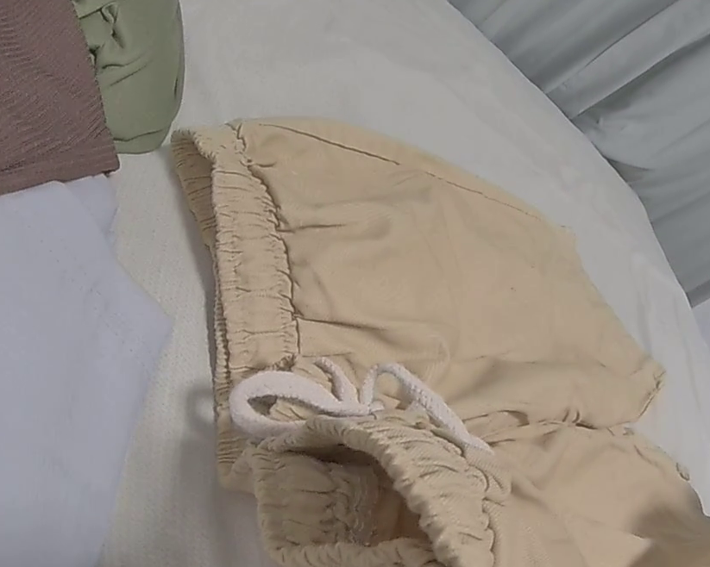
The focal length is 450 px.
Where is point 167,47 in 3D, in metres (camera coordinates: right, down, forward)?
(-0.099, -0.121, 0.219)

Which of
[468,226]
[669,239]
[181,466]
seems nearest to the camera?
[181,466]

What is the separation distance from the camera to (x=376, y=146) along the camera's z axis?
306 millimetres

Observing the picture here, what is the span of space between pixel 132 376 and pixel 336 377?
0.074 meters

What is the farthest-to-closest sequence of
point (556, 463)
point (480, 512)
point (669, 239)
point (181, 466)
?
point (669, 239) > point (556, 463) > point (181, 466) > point (480, 512)

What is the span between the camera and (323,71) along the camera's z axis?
13.83 inches

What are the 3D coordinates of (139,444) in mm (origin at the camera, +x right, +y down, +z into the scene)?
(-74, 50, 140)

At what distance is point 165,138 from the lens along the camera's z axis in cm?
21.8

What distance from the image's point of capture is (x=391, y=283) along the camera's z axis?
0.212m

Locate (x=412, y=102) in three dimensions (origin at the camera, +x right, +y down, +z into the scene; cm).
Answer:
(5.1, -17.9, 43.3)

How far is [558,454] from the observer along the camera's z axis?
0.247 meters

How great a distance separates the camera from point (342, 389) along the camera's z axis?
6.72 inches

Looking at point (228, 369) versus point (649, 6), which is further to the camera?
point (649, 6)

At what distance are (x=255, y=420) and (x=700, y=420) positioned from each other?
0.695 metres

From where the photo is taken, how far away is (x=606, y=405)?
11.86 inches

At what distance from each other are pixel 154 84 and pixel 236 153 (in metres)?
0.054

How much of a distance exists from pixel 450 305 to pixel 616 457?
188mm

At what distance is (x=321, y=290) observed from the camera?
0.617ft

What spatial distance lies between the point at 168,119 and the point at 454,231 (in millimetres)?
184

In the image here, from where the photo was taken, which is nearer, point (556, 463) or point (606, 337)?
point (556, 463)

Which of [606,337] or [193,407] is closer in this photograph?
[193,407]

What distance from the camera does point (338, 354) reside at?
0.612 feet

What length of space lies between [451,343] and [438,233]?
0.074 meters
